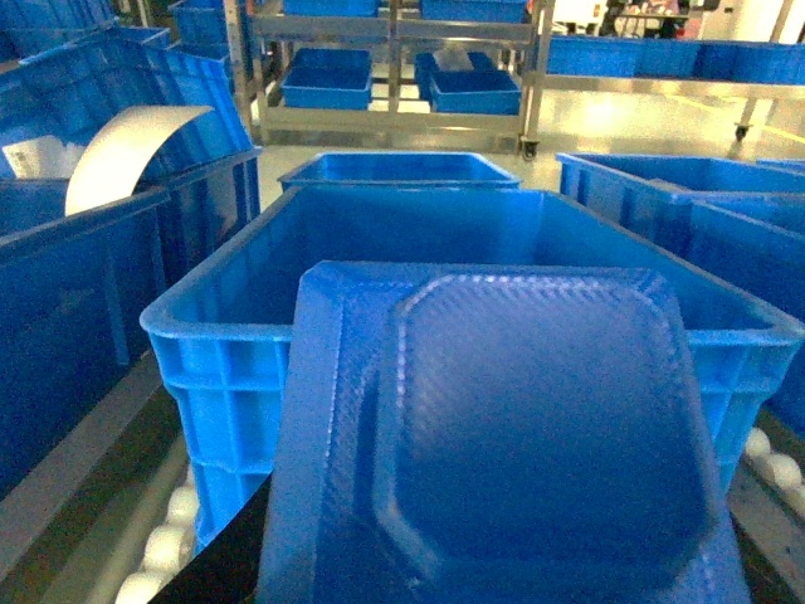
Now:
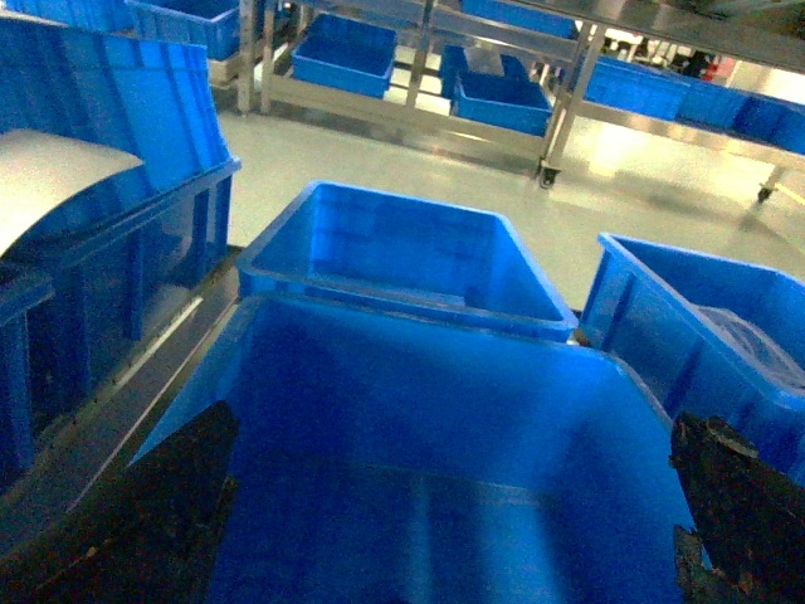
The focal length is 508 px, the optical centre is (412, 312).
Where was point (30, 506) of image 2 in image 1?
hidden
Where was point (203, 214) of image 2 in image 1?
[241, 184]
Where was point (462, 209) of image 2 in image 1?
[441, 153]
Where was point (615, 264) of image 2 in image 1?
[570, 170]
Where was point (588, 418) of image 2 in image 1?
[539, 237]
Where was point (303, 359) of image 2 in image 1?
[335, 229]
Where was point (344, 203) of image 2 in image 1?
[346, 166]
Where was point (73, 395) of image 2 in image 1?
hidden
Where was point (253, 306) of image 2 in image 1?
[296, 189]
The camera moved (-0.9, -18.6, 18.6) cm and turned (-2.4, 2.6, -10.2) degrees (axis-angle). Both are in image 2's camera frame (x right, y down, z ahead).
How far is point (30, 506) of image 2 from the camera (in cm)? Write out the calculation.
Match in image 1: hidden, so can't triangulate
Depth by eye ≈ 37.4 cm
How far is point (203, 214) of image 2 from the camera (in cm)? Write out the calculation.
Match in image 1: (241, 184)
Lens distortion: small
With the camera's turn undone = (241, 184) rotated by (2.4, -2.6, 10.2) degrees = (241, 128)
Parallax in y = 128 − 214 = -86 px
Pixels from centre = 128 − 312 = -184 px
Depth = (focal length × move down − pixels from centre × move ahead) / parallax = (508 × (-18.6) − (-184) × 18.6) / (-86) = (-9448.8 − (-3422.4)) / (-86) = -6026.4 / (-86) = 70.1 cm
